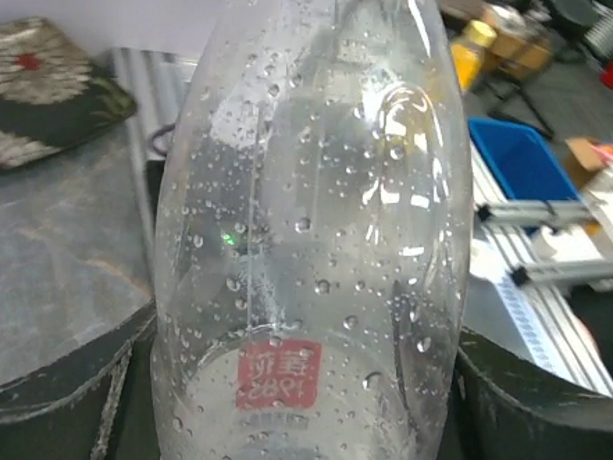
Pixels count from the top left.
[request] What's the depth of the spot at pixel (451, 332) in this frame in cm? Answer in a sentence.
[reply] The spot at pixel (451, 332) sits about 9 centimetres away.
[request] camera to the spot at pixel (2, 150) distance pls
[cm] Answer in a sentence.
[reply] The camera is 55 centimetres from the spot at pixel (2, 150).
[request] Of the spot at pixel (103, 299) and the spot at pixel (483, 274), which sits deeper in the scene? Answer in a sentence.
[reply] The spot at pixel (483, 274) is farther.
